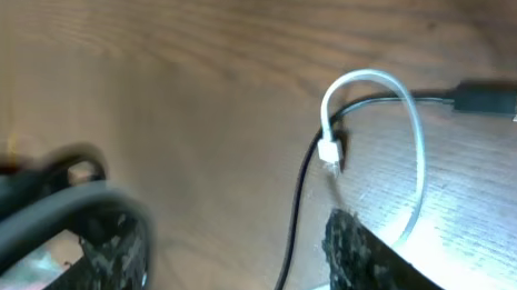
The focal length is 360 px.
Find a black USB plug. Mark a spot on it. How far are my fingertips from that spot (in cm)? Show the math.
Where the fingertips would meet: pixel (225, 250), depth ~ 9.5 cm
Black USB plug: pixel (481, 97), depth ~ 18.5 cm
Ahead = object depth - fingertip depth = 18.5 - 9.5 = 9.0 cm
Right of the fingertips ~ 13.2 cm
Down from the fingertips ~ -4.6 cm
Straight-line distance = sqrt(ahead**2 + right**2 + down**2) = sqrt(9.0**2 + 13.2**2 + (-4.6)**2) = 16.6 cm
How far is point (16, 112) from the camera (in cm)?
80.7
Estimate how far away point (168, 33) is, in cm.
36.8
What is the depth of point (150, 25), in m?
0.389
